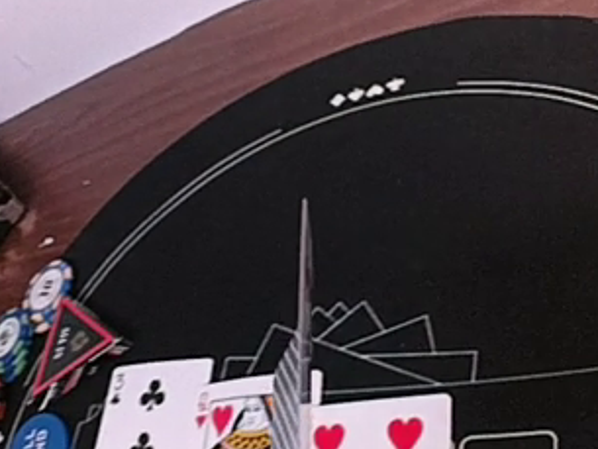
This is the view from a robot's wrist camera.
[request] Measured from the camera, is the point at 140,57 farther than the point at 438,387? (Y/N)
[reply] Y
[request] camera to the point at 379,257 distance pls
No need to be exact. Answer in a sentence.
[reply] Measured from the camera, the point at 379,257 is 27 centimeters away.
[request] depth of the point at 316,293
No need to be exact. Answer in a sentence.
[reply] The camera is separated from the point at 316,293 by 28 centimeters.
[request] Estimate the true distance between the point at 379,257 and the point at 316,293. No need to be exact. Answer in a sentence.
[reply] The distance from the point at 379,257 to the point at 316,293 is 3 centimeters.
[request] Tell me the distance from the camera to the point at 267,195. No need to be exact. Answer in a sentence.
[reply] In this image, the depth of the point at 267,195 is roughly 33 centimeters.
